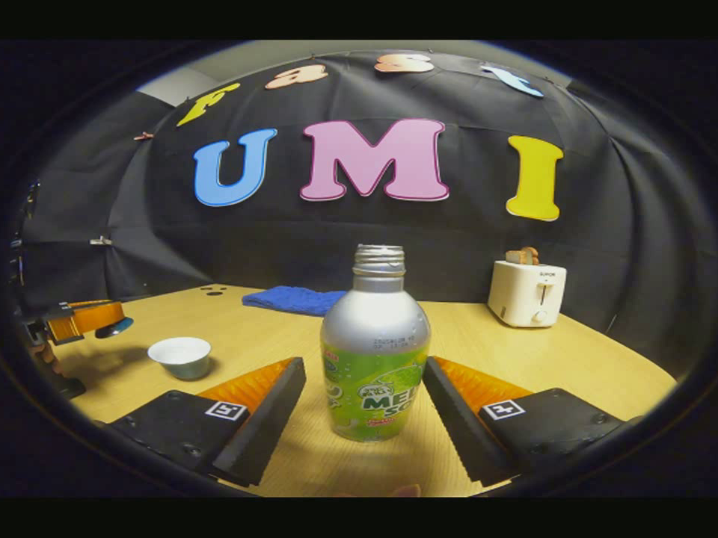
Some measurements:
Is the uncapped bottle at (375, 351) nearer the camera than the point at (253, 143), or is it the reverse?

Closer: the uncapped bottle at (375, 351)

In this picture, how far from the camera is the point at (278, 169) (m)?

It's about 0.738 m away.

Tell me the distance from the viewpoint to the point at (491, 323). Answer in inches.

The depth is 19.0 in.

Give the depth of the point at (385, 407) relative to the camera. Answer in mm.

129 mm or so.

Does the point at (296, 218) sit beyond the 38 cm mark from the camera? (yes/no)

yes

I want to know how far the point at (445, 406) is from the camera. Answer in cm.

It's about 9.7 cm away.

